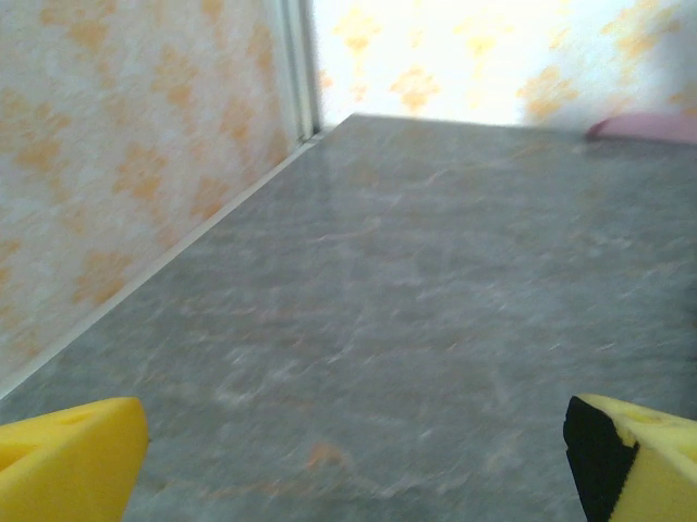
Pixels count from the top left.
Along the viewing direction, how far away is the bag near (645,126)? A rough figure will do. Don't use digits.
forty-four centimetres

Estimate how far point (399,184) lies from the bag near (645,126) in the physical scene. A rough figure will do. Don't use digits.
twenty-seven centimetres

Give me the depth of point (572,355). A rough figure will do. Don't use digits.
twenty-two centimetres

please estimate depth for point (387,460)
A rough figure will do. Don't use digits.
eighteen centimetres

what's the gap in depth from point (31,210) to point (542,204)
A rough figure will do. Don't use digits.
five centimetres

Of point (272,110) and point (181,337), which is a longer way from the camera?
point (272,110)

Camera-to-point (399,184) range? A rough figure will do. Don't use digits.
thirty-nine centimetres

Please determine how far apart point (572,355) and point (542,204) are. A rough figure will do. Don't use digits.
sixteen centimetres

